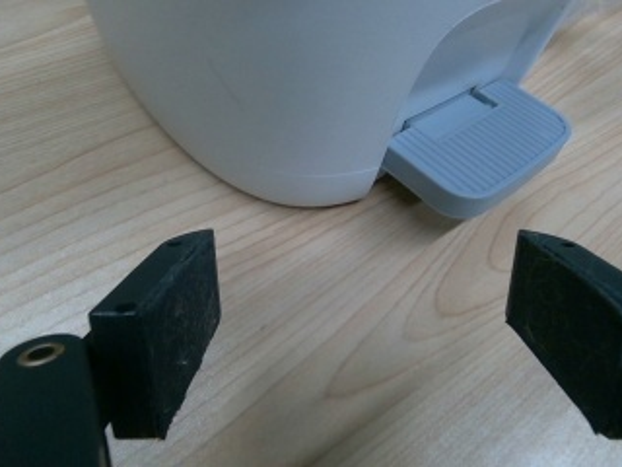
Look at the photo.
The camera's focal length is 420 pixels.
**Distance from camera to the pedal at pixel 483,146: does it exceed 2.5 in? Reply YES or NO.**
YES.

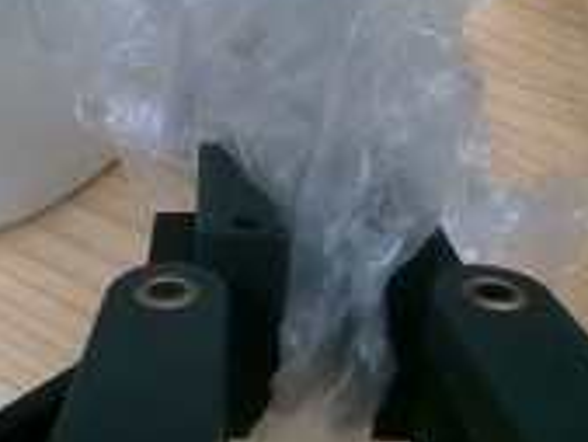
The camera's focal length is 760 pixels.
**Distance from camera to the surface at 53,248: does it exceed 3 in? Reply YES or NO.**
YES.

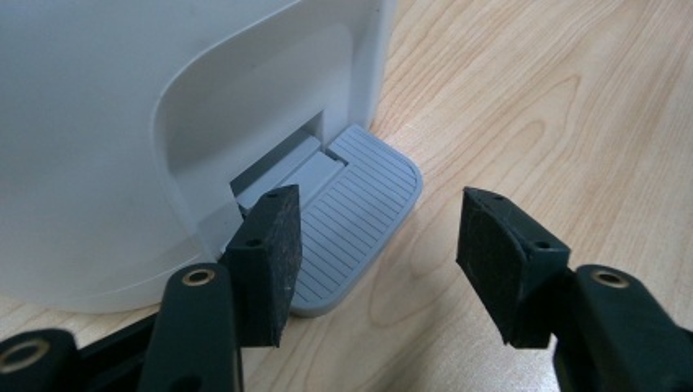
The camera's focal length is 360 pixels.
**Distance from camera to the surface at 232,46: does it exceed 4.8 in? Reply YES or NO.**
NO.

